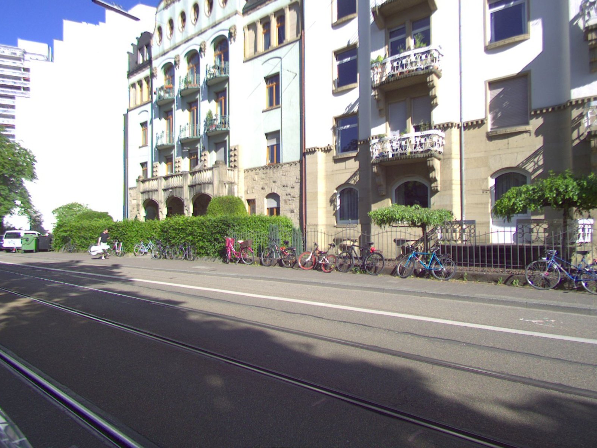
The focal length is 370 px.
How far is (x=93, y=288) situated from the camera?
10001 mm

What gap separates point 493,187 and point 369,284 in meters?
8.73

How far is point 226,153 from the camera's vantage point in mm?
24452

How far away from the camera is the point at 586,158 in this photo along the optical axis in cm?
1331

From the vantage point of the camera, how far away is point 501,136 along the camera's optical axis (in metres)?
15.2

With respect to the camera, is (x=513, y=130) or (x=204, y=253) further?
(x=204, y=253)

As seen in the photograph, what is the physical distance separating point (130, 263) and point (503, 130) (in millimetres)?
17643

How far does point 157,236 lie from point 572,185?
20.4 metres

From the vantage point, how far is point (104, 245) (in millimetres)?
20358

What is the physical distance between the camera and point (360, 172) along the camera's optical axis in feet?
62.4

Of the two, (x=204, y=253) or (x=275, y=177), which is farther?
(x=275, y=177)

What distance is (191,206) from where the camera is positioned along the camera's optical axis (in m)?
24.5

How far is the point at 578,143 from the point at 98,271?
729 inches

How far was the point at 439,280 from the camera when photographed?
10.3m

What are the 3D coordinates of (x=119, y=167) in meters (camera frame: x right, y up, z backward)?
(-18.71, 5.75, -38.24)

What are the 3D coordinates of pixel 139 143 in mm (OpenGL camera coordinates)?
(-13998, 6901, -32145)

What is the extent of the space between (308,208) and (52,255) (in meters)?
19.3

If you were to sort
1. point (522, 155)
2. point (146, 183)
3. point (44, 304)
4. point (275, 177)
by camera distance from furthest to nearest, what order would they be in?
point (146, 183) > point (275, 177) > point (522, 155) > point (44, 304)

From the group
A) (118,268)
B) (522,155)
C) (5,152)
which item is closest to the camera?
(522,155)

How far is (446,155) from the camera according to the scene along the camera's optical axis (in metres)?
16.1

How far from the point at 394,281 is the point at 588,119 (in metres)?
8.88

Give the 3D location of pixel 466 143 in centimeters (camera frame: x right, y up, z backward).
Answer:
(708, 330, -1602)

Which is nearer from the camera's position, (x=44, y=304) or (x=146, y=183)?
(x=44, y=304)
